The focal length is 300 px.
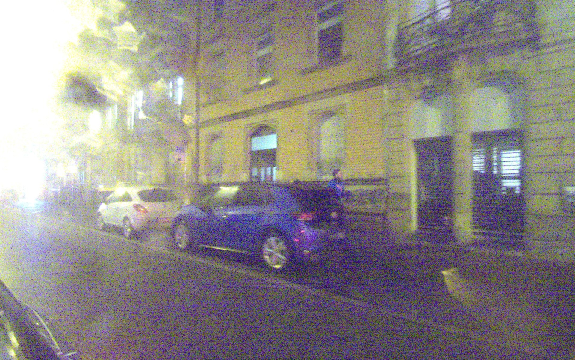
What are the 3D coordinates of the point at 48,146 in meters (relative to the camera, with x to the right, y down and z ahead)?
(-26.00, -3.48, 33.17)

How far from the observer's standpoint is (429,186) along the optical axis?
7641 millimetres

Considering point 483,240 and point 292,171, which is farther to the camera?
point 292,171

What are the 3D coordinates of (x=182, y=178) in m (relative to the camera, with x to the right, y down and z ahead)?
(-4.68, -0.04, 13.92)

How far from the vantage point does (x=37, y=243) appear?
8315mm

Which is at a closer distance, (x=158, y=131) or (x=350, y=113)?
(x=350, y=113)

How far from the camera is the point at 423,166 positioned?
7.85 metres

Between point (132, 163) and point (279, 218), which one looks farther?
point (132, 163)

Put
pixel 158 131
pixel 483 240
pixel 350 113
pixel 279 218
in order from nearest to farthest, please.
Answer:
pixel 279 218 < pixel 483 240 < pixel 350 113 < pixel 158 131

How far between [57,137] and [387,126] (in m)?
35.2

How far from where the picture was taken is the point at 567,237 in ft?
17.4

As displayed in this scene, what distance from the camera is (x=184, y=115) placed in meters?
14.1

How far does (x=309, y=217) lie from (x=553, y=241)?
15.0ft

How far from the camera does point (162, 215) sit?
8.55 metres

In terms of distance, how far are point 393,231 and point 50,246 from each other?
29.0ft

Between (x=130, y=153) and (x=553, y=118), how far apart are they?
63.9ft

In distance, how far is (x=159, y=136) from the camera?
15249 mm

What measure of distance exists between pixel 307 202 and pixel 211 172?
888cm

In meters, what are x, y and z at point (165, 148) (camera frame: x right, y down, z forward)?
(-6.02, -1.50, 15.34)

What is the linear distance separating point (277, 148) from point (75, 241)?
6.50 meters

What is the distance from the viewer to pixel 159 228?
27.8 ft

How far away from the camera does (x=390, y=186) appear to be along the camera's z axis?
758 cm

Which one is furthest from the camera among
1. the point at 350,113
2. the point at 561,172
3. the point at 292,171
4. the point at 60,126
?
the point at 60,126
